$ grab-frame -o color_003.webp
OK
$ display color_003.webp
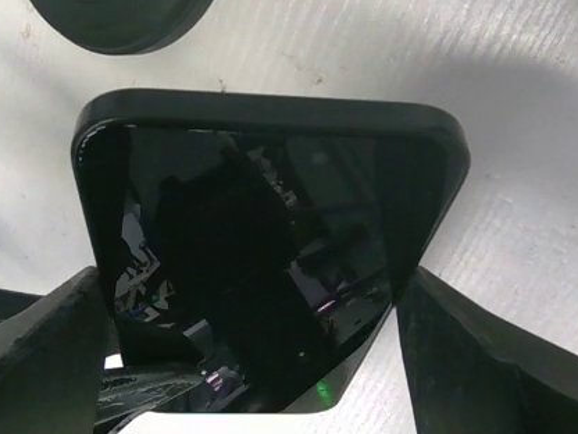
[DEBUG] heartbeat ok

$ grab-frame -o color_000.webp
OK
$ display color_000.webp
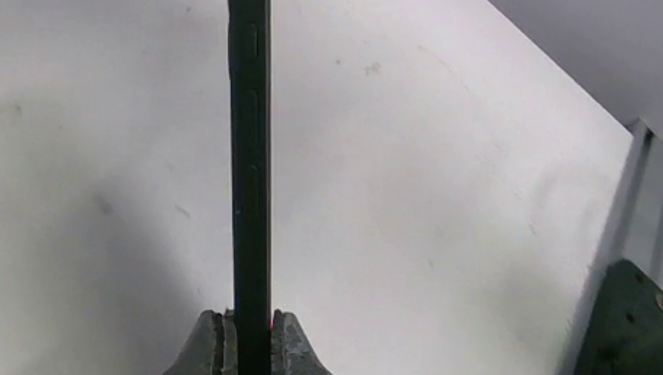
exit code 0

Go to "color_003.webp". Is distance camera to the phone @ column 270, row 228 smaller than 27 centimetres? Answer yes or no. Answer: yes
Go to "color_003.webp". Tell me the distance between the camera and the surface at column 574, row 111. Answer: around 19 centimetres
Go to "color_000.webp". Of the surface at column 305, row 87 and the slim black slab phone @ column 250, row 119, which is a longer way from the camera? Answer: the surface at column 305, row 87
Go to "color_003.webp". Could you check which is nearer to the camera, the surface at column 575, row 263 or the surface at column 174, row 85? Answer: the surface at column 575, row 263
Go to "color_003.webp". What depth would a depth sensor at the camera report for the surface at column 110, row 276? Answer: around 13 centimetres
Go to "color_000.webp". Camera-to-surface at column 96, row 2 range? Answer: around 28 centimetres
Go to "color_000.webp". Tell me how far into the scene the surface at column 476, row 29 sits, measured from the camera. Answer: around 48 centimetres
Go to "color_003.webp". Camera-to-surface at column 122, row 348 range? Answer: around 16 centimetres
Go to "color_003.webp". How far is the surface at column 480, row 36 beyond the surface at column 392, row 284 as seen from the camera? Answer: around 6 centimetres
